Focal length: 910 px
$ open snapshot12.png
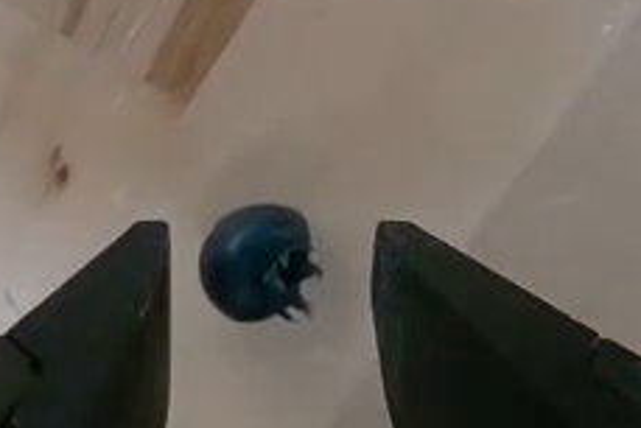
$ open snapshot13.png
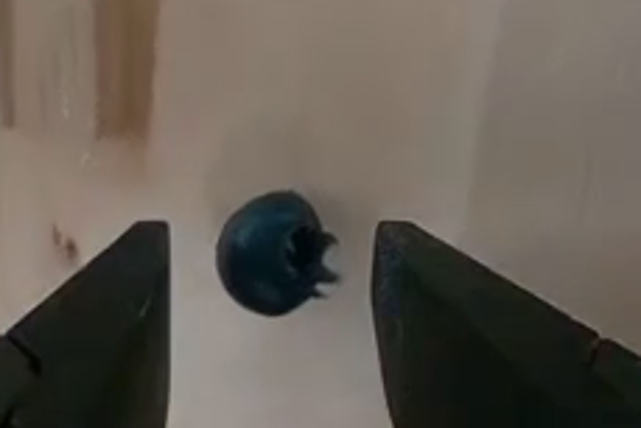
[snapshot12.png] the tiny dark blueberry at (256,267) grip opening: 1.5 centimetres
